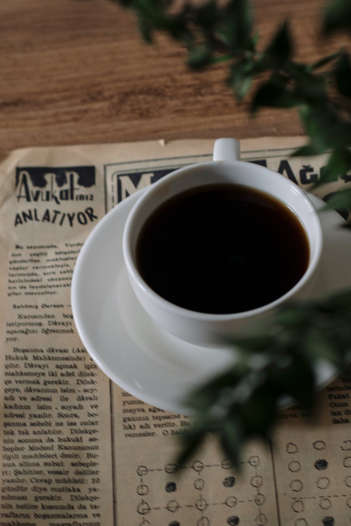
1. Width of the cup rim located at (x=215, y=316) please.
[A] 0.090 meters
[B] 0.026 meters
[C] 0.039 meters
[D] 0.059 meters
A
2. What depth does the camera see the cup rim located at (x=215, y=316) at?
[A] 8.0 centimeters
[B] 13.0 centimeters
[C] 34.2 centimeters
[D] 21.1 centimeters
C
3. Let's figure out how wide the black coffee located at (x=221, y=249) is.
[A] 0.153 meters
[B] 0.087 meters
B
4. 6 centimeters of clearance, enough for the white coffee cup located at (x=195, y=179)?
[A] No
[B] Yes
A
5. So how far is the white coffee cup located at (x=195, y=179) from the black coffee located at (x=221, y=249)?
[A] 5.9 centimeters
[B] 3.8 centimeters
B
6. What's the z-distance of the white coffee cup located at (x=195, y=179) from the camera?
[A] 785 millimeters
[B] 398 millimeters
B
